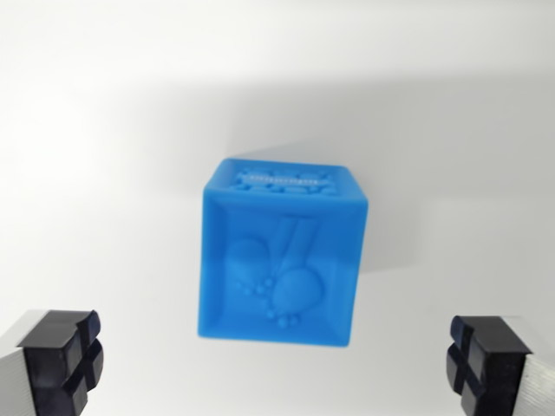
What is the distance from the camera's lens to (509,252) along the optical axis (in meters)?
0.202

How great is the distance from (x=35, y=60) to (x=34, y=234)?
0.247 ft

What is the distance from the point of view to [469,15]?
6.86 inches

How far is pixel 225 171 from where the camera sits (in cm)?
17.1

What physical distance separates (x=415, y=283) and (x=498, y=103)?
0.284 feet

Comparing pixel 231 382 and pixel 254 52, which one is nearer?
pixel 254 52

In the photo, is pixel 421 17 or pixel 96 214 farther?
pixel 96 214

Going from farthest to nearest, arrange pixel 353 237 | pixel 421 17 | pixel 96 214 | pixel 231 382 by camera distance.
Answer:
pixel 231 382 → pixel 96 214 → pixel 421 17 → pixel 353 237

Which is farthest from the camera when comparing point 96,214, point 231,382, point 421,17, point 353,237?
point 231,382

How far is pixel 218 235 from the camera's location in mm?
149

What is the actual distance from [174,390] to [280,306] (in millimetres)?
102

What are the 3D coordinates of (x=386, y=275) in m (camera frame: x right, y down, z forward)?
(0.047, 0.031, 0.205)

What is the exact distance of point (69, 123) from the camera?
0.185m

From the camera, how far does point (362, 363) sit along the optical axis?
0.218 metres

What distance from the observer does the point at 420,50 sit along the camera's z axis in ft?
0.584

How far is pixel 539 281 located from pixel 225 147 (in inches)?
6.19

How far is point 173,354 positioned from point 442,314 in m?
0.132

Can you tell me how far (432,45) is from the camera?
17.7 cm

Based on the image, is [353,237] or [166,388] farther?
[166,388]

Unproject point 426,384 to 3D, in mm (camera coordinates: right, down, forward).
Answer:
(71, 88, 222)

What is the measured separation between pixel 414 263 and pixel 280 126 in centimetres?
8.8

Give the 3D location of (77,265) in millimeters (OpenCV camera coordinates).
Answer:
(-95, 26, 203)

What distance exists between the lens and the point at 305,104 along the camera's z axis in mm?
183
